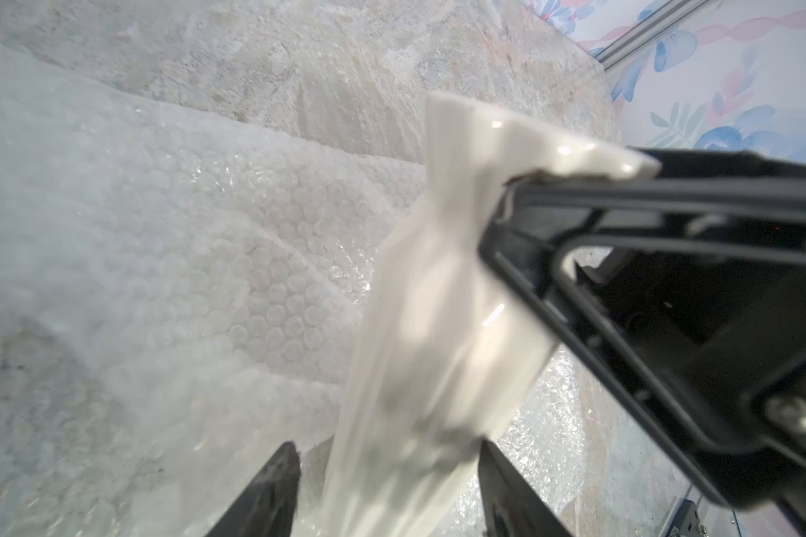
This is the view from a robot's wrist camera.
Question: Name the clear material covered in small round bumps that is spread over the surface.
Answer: It is a sheet of bubble wrap.

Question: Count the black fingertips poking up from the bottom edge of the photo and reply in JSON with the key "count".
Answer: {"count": 2}

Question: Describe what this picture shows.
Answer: A glossy white object is seen up close beside black gripper parts, above a stone-patterned surface with bubble wrap spread on it and a pastel floral pattern in the top right corner.

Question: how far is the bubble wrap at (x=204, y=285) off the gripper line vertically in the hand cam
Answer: Up: 1.4 centimetres.

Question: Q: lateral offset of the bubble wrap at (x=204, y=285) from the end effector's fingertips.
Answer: Left: 9.5 centimetres.

